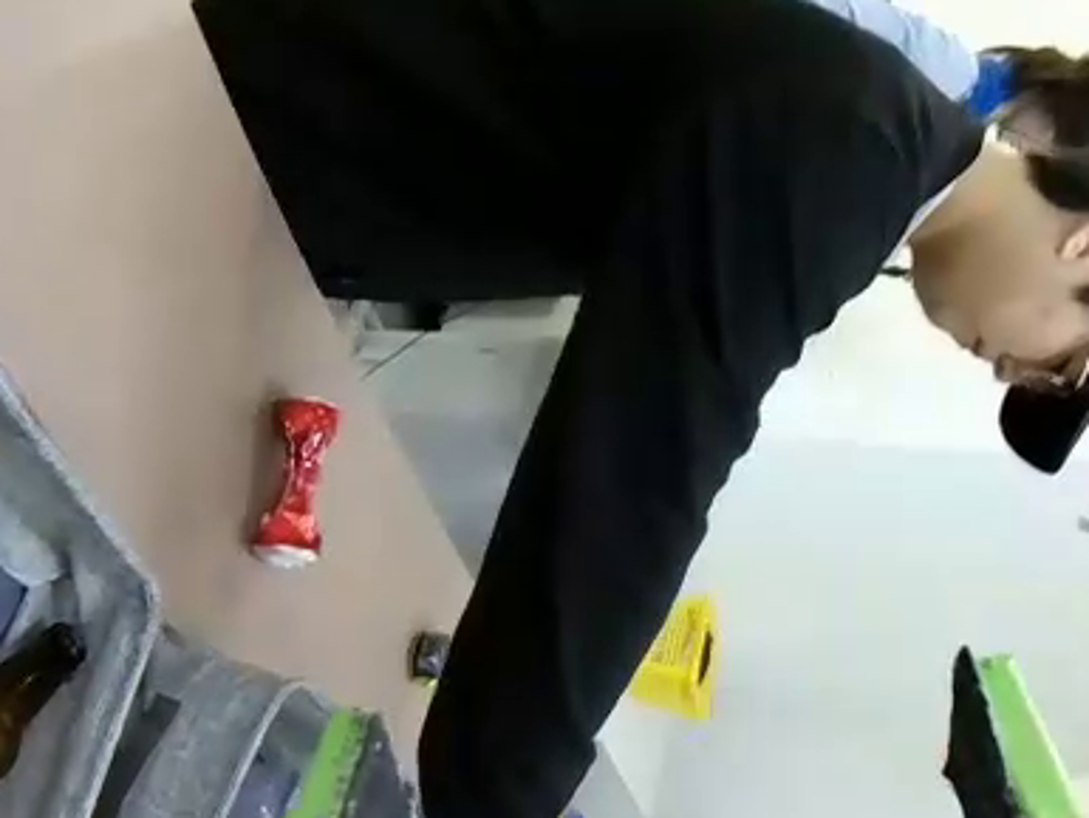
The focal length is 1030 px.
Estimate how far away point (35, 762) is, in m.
0.467
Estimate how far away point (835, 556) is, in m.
3.020
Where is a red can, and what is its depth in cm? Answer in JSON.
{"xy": [295, 482], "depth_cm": 73.3}
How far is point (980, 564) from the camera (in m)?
2.912
